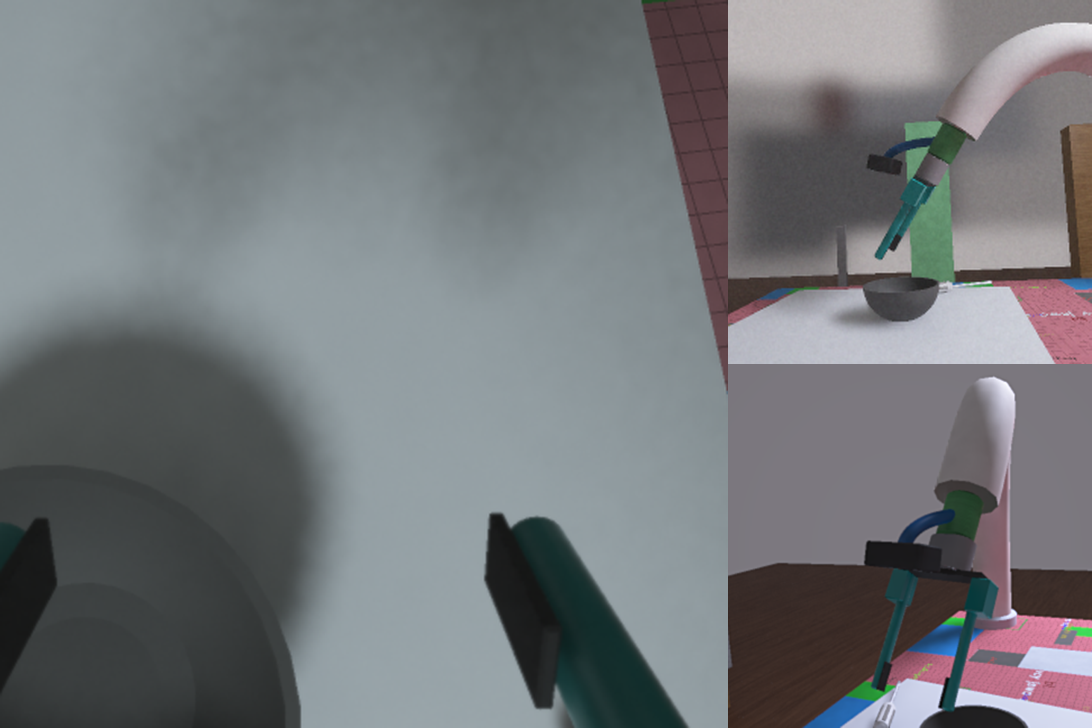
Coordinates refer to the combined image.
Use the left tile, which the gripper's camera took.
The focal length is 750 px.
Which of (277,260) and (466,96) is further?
(466,96)

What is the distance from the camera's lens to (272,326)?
8.22 inches

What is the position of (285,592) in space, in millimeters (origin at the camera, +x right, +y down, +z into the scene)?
(-20, 59, 191)

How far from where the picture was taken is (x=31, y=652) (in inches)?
6.93

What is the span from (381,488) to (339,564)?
0.075 ft

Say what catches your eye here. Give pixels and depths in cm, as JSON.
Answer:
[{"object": "bowl", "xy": [97, 662], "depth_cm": 17.7}]

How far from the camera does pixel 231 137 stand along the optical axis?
22.3cm

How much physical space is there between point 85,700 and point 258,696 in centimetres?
4.6

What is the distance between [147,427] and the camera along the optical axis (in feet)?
0.65

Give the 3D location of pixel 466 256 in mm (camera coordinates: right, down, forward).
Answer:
(29, -31, 221)

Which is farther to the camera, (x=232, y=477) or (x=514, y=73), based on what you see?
(x=514, y=73)

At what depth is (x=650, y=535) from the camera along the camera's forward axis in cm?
20.6

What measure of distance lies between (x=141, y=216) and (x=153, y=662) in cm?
12.2

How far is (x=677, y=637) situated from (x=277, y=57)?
199 millimetres

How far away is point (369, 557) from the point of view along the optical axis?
195mm

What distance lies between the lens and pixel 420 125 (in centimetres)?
23.1

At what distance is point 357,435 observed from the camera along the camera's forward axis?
0.668 ft
